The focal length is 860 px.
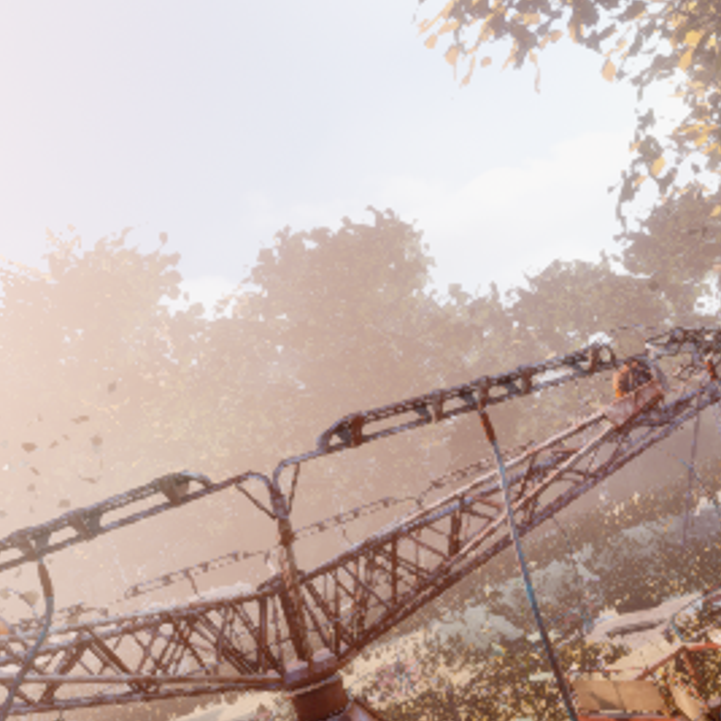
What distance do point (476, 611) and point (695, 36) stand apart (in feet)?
80.9

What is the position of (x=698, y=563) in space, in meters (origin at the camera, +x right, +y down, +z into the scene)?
(9.64, 5.73, 25.34)

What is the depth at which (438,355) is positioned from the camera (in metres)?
63.8

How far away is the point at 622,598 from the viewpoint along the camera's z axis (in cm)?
2422

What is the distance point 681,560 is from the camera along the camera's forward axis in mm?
28322

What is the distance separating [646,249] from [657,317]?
557 centimetres

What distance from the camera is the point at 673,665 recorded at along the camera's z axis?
1447cm

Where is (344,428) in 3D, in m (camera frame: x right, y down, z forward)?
(-0.09, 0.35, 4.67)

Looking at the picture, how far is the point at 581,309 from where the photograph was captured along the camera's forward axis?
2891 inches

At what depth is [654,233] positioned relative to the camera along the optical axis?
6140 centimetres

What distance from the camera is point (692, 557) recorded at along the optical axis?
28.2 m

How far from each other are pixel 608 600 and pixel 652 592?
1.48 m

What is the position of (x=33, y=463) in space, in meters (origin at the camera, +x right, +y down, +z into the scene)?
(-23.87, 7.30, 62.59)

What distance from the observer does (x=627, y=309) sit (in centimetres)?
6774

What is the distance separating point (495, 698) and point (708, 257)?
158ft

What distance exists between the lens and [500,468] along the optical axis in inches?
187
